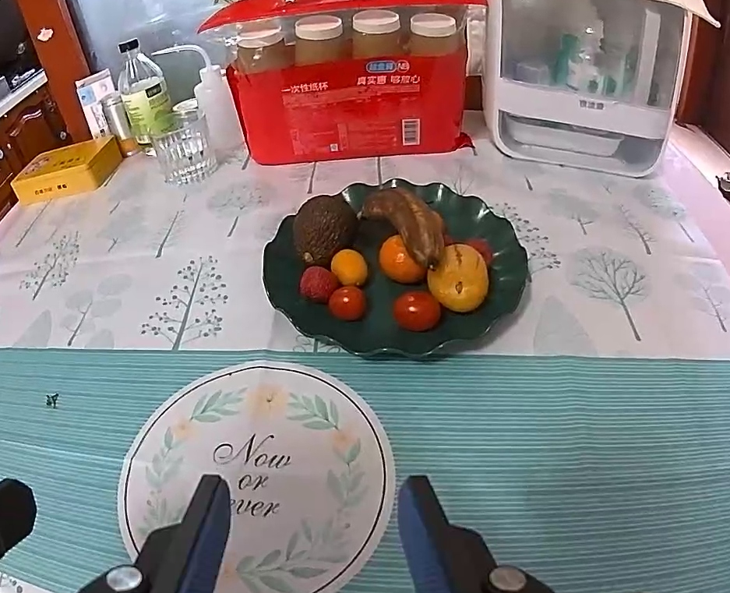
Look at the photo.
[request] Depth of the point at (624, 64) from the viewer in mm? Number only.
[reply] 478
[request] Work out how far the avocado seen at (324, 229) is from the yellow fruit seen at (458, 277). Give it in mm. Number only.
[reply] 129
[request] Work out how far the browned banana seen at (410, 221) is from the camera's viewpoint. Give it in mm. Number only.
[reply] 385
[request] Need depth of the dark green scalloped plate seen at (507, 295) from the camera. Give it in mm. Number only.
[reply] 391
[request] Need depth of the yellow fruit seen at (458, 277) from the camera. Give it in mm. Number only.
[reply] 377
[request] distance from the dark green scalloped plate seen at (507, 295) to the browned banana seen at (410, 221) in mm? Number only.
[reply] 102
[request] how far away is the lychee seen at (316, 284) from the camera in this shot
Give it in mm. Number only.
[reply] 405
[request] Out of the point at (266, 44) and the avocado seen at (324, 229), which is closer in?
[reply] avocado seen at (324, 229)
